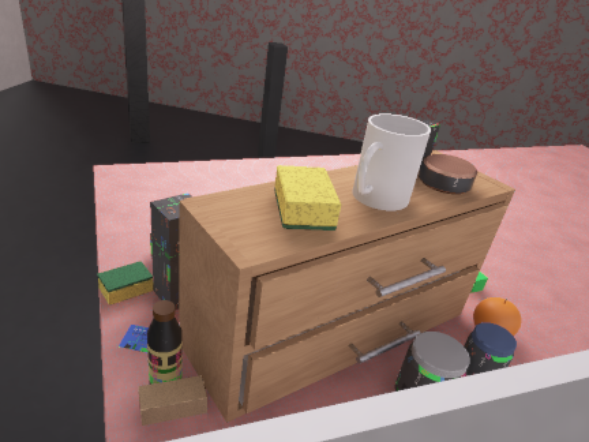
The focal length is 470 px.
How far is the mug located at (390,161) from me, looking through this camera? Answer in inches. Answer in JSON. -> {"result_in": 25.6}
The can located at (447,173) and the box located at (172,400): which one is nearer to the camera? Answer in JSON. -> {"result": "box"}
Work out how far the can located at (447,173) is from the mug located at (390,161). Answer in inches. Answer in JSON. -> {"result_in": 5.6}
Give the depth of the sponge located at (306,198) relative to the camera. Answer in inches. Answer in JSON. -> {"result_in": 23.7}
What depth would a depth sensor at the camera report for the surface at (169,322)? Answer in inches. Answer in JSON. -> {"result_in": 24.8}
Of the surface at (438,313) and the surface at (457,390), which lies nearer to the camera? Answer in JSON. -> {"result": "surface at (457,390)"}
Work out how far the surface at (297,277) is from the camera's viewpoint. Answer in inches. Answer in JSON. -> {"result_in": 22.5}
